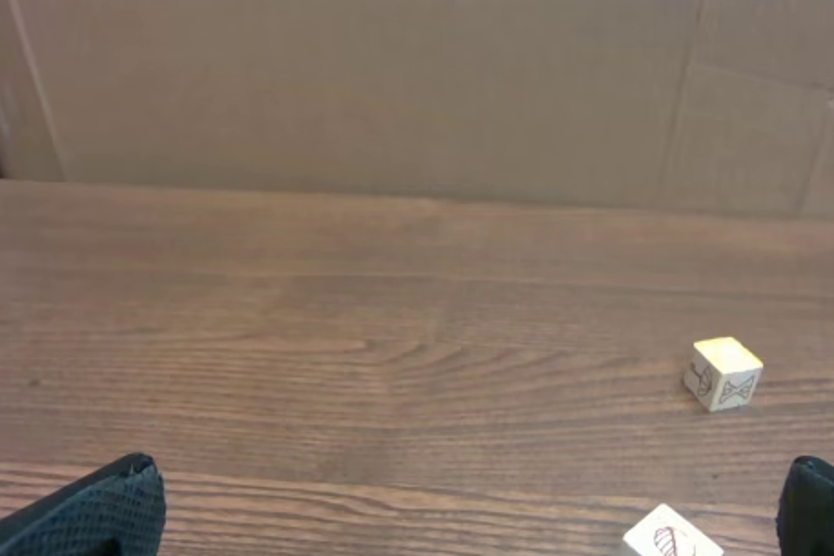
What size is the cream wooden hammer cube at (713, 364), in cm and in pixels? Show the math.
Actual size ≈ 4.7 cm
Edge pixels: (694, 345), (750, 400)
Size in the image = sqrt((750 - 694)^2 + (400 - 345)^2) = 78 px
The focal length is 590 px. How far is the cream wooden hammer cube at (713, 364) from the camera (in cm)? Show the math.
Distance from the camera = focal length * actual size / size in the image = 590 * 4.7 / 78 = 35.6 cm
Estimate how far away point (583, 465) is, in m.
0.315
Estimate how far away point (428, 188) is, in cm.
62.5
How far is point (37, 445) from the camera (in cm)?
32.0
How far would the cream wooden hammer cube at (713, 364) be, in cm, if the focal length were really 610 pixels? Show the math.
Distance from the camera = focal length * actual size / size in the image = 610 * 4.7 / 78 = 36.8 cm
